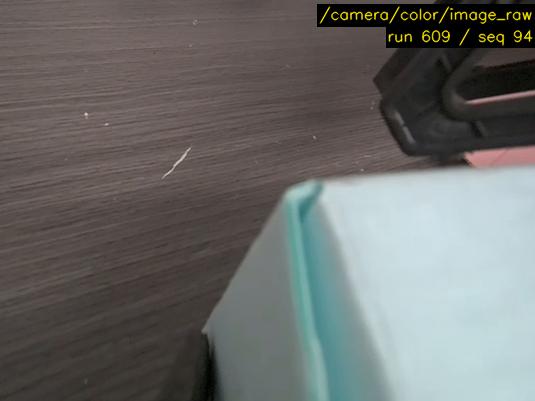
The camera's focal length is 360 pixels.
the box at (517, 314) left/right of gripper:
Right.
